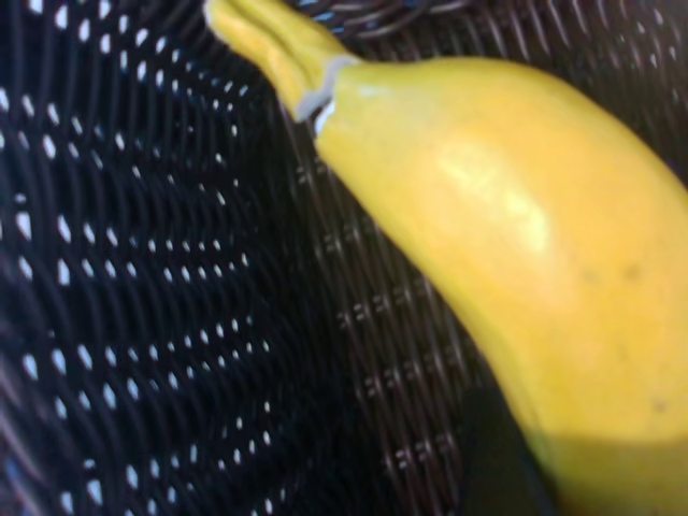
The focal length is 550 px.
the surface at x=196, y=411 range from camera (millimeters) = 126
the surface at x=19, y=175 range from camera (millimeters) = 113
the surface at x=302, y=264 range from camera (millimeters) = 163
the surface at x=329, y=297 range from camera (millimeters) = 161
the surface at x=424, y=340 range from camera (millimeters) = 161
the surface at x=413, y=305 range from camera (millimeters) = 161
